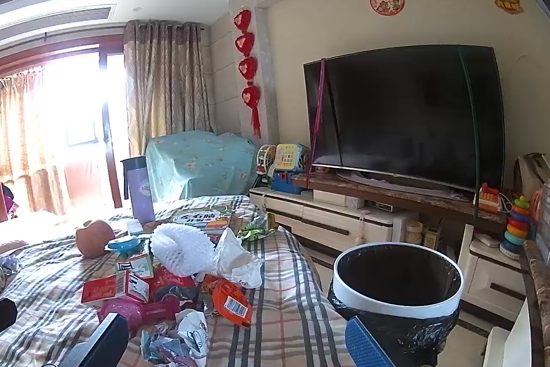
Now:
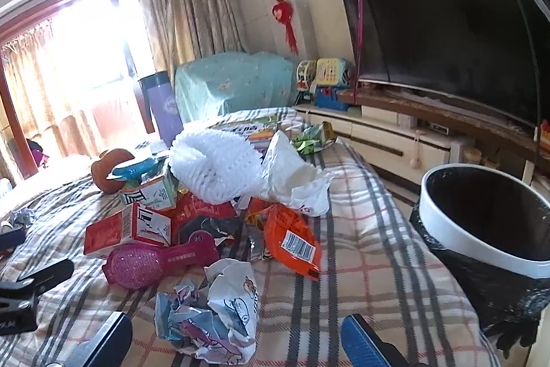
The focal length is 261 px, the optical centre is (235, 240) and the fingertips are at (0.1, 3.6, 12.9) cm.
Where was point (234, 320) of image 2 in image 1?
[193, 344]
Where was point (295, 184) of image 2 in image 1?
[235, 266]
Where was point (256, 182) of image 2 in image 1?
[209, 264]
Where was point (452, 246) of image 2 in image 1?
[351, 304]
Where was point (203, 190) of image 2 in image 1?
[173, 267]
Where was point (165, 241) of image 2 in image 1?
[145, 299]
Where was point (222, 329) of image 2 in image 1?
[185, 350]
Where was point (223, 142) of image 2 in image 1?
[189, 235]
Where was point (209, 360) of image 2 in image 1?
out of view
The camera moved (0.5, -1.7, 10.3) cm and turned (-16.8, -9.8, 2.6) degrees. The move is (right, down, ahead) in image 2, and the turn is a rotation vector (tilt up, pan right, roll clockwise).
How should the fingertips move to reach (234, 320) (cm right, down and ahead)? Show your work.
Match in image 1: (193, 344)
Lens distortion: too large to triangulate
Depth ≈ 13.5 cm
Right of the camera ≈ 0.0 cm
Down from the camera ≈ 4.3 cm
From the fingertips = (right, down, depth) - fingertips = (0.0, 4.3, 13.5) - (0.1, 3.6, 12.9) = (-0.1, 0.7, 0.6) cm
Would the fingertips close on that exact spot? yes
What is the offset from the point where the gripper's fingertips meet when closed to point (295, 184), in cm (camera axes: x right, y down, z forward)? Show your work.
Match in image 1: (235, 266)
Lens distortion: too large to triangulate
Depth ≈ 20.2 cm
Right of the camera ≈ 4.9 cm
Down from the camera ≈ -4.5 cm
From the fingertips = (right, down, depth) - fingertips = (4.9, -4.5, 20.2) - (0.1, 3.6, 12.9) = (4.8, -8.1, 7.3) cm
Would the fingertips close on that exact spot? no
